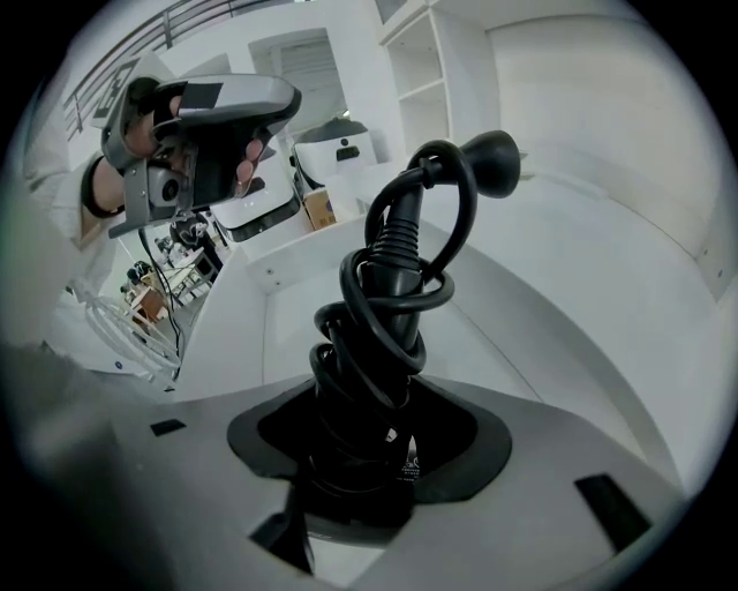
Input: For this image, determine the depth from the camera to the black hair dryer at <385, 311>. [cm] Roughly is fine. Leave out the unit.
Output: 8
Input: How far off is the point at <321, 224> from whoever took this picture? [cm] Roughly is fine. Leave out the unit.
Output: 91
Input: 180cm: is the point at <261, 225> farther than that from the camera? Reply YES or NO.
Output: NO
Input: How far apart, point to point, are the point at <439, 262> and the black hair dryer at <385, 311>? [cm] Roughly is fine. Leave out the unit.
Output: 4
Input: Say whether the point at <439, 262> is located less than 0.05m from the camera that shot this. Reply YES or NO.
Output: NO
